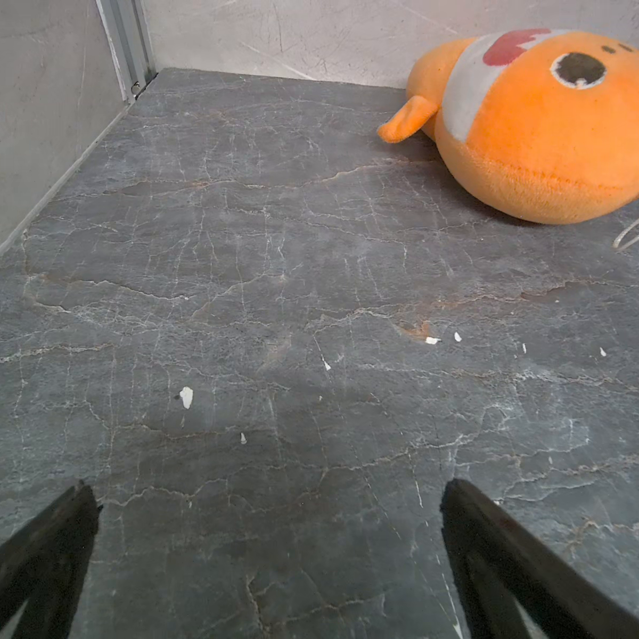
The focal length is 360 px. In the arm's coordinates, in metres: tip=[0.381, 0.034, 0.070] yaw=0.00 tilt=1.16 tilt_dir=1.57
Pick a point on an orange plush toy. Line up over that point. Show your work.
Orange plush toy: at (550, 127)
Spot straight below the gripper: (270, 544)
Gap right in the image ≈ 0.140 m
Gap up in the image ≈ 0.153 m
Image right, in the arm's axes = (cos(yaw), sin(yaw)) = (cos(0.00), sin(0.00)) = (1.000, 0.000)
Image up, in the arm's axes = (-sin(yaw), cos(yaw)) = (0.000, 1.000)
Move = gap right · image right + gap up · image up = 0.140 · (1.000, 0.000) + 0.153 · (0.000, 1.000) = (0.140, 0.153) m
Target = tip + move = (0.381, 0.034) + (0.140, 0.153) = (0.521, 0.187) m
Length of the move = √(0.140² + 0.153²) = 0.207 m
Lined up to begin with (within 0.02 m)? 0.207 ≥ 0.02, so no
